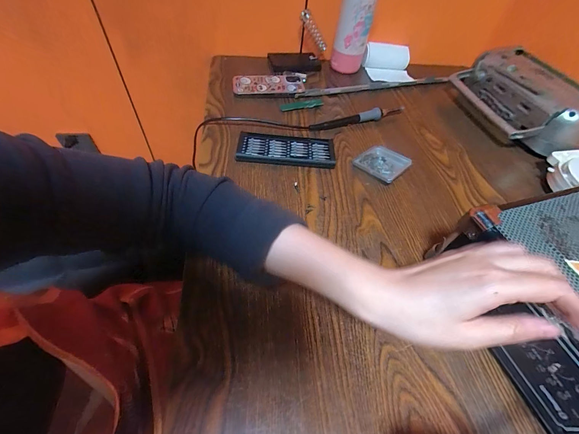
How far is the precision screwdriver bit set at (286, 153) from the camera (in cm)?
43.8
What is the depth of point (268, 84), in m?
0.55
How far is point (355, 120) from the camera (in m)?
0.50
